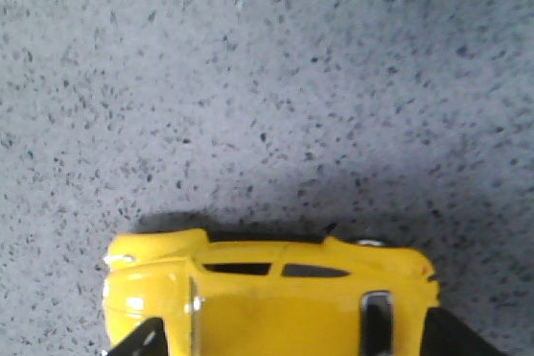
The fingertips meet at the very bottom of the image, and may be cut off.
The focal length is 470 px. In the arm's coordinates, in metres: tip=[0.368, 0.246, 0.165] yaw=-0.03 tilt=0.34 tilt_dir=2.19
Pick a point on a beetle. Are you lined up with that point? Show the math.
Beetle: at (277, 321)
Where the gripper would land: (309, 338)
Offset right in the image ~ -0.008 m
Offset up in the image ~ 0.005 m
Image right, in the arm's axes = (cos(yaw), sin(yaw)) = (cos(-0.03), sin(-0.03)) = (1.000, -0.030)
Image up, in the arm's axes = (-sin(yaw), cos(yaw)) = (0.030, 1.000)
Move = offset right * image right + offset up * image up = -0.008 * (1.000, -0.030) + 0.005 * (0.030, 1.000) = (-0.008, 0.005) m
New position = tip + move = (0.368, 0.246) + (-0.008, 0.005) = (0.360, 0.251) m
Length of the move = sqrt((-0.008)**2 + 0.005**2) = 0.009 m
Lined up (within 0.02 m)? 0.009 < 0.02, so yes
